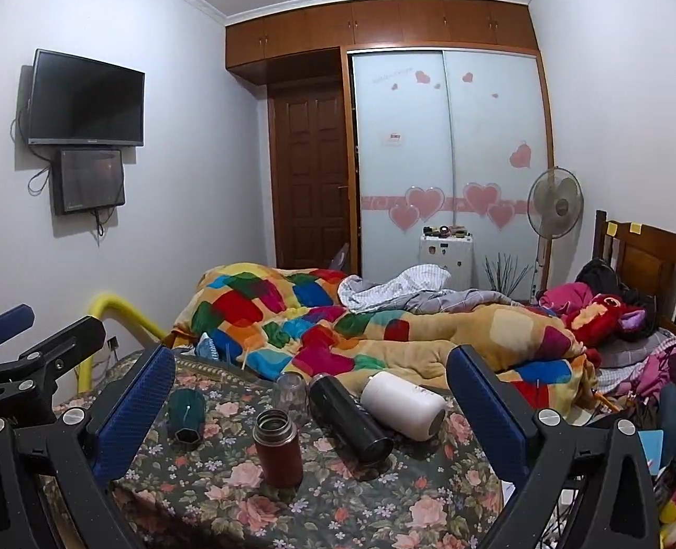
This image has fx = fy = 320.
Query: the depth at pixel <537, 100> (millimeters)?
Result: Estimated at 1844 mm.
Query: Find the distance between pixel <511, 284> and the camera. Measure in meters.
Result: Roughly 2.218 m.
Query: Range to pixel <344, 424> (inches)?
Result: Maybe 18.6 in.
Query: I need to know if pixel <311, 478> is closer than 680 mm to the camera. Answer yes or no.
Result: yes
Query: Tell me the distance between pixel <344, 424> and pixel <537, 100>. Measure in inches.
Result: Straight line: 100.3 in.
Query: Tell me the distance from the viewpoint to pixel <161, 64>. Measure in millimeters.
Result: The camera is 1514 mm from pixel <161, 64>.
